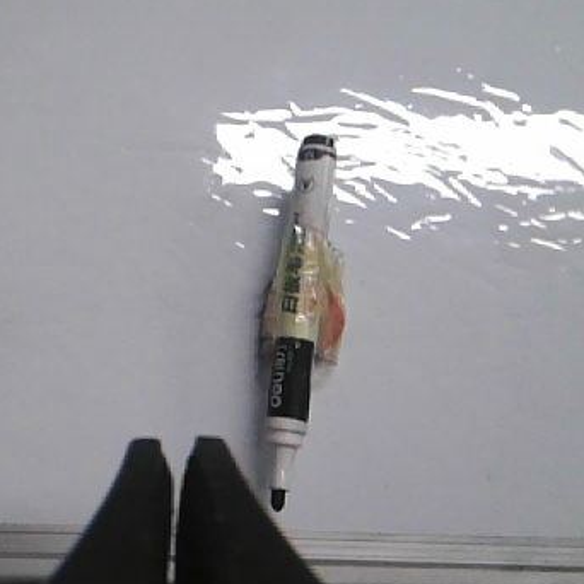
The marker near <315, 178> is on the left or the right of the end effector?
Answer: Right
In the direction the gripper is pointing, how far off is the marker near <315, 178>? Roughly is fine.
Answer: 8 in
